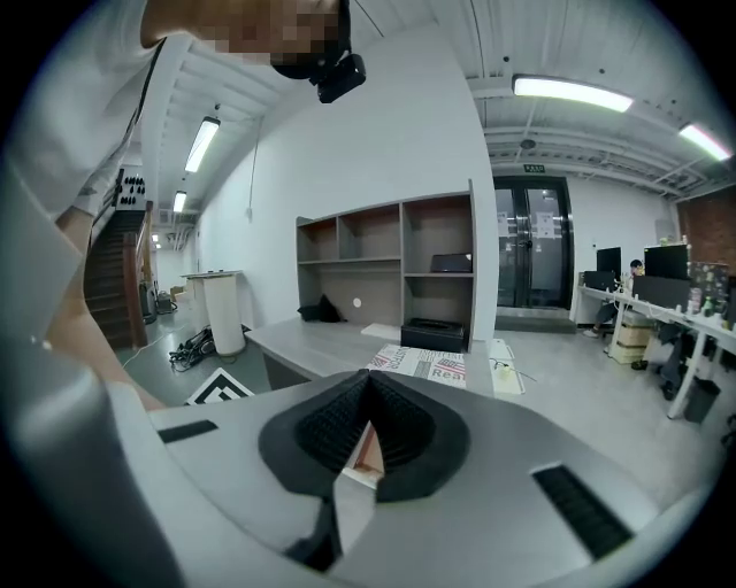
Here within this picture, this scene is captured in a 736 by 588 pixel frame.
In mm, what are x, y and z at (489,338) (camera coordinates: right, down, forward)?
(486, 208, 627)

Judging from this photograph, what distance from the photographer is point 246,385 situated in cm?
94.7

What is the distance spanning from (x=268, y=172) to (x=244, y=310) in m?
1.494

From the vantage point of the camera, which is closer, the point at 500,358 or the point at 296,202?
the point at 296,202

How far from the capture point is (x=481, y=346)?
59.3 centimetres

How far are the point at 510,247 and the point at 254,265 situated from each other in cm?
385.0

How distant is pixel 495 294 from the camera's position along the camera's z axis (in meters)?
0.603

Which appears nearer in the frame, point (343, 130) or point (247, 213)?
point (343, 130)

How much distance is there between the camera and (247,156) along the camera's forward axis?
4.970 ft

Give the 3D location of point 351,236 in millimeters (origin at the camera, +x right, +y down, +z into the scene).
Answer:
(-104, -264, 853)

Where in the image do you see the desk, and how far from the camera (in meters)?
(311, 345), 0.658 meters

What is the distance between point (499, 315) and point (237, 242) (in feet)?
13.658

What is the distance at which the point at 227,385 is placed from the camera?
170 millimetres

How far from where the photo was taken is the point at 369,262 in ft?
2.794

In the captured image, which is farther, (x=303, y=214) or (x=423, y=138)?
(x=303, y=214)

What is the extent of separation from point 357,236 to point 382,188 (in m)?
0.267

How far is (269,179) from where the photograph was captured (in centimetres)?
126.4

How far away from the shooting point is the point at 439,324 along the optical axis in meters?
0.593
